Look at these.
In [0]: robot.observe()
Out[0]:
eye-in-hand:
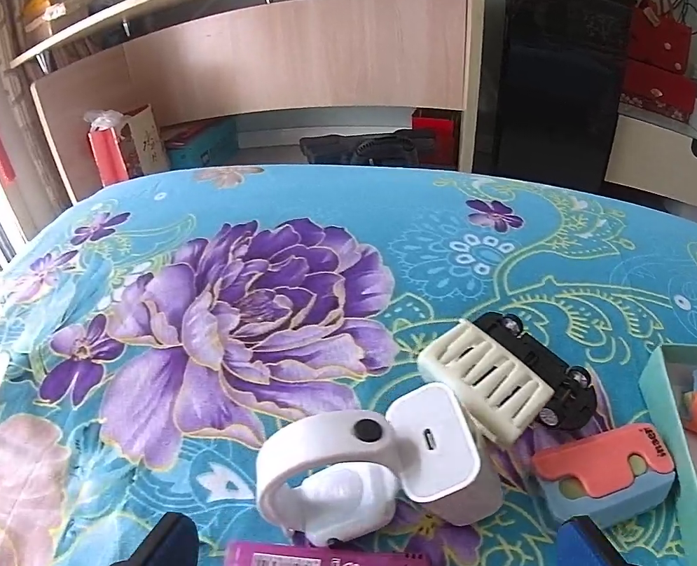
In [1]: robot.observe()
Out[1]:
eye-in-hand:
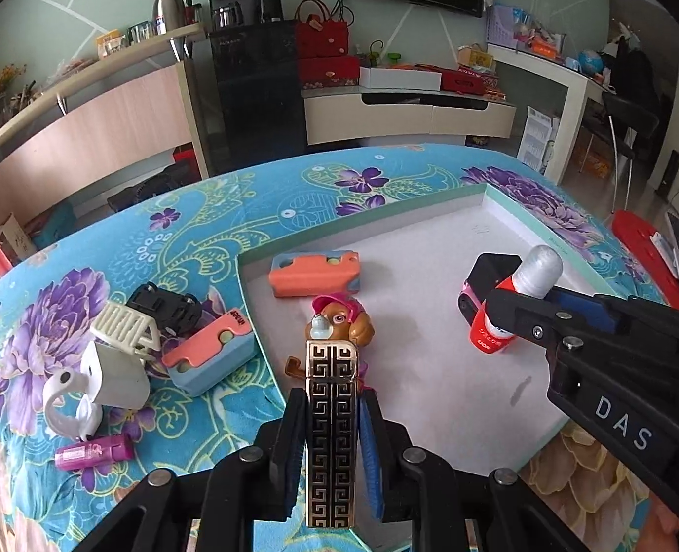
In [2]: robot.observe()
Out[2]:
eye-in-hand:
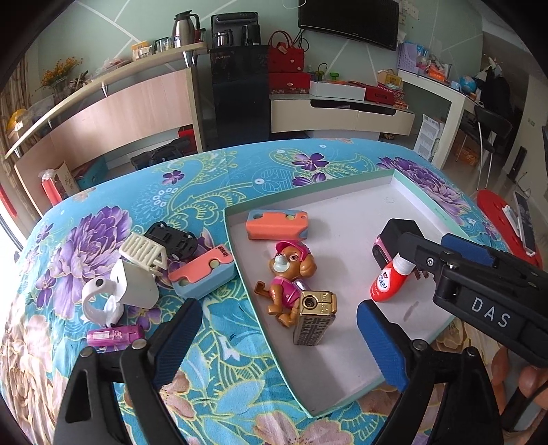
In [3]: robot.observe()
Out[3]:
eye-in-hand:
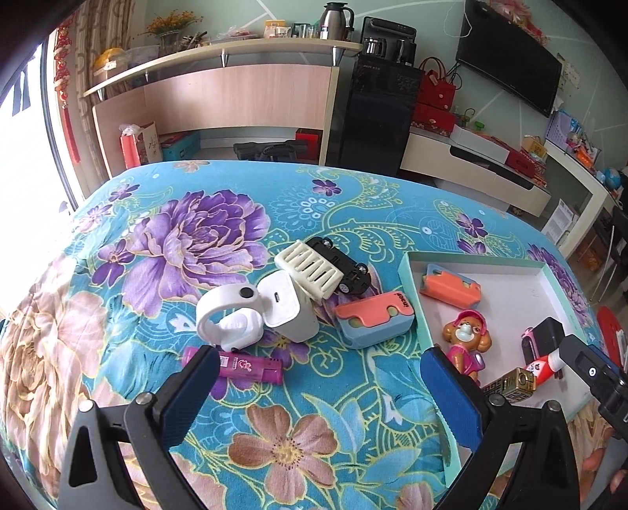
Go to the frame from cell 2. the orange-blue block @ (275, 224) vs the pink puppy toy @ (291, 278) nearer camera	pink puppy toy
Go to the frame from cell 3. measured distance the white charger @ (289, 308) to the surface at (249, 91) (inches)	55.2
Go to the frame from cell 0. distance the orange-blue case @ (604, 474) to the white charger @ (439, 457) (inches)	3.2
